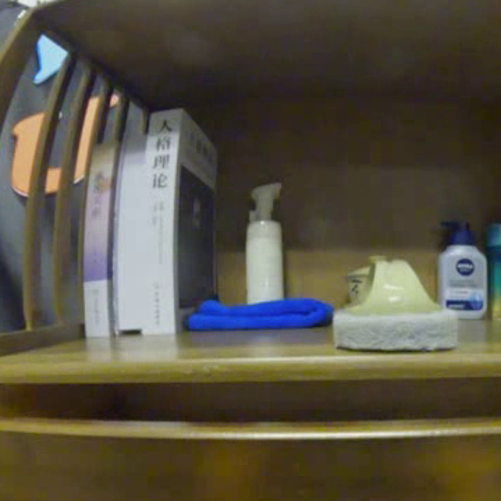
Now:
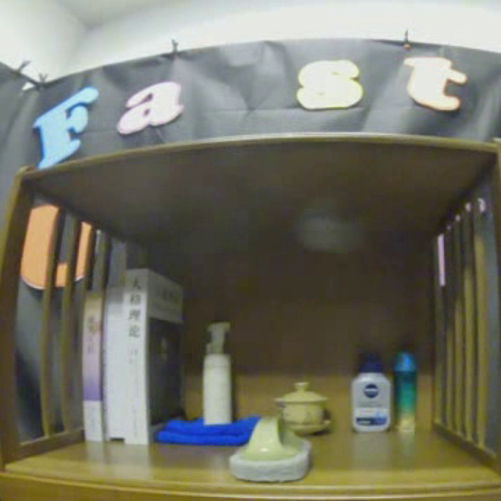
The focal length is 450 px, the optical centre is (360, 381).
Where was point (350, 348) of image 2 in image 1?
[430, 221]
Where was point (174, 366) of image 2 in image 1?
[206, 240]
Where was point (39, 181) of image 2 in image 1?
[58, 9]
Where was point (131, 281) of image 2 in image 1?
[158, 124]
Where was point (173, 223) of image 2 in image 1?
[213, 69]
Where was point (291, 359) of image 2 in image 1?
[356, 235]
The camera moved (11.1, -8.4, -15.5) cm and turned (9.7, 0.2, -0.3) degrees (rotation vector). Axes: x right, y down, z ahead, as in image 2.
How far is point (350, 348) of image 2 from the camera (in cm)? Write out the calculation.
Match in image 1: (430, 221)
Lens distortion: too large to triangulate
Depth: about 74.4 cm
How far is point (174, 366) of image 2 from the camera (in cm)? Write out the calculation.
Match in image 1: (206, 240)
Lens distortion: too large to triangulate
Depth: about 69.0 cm
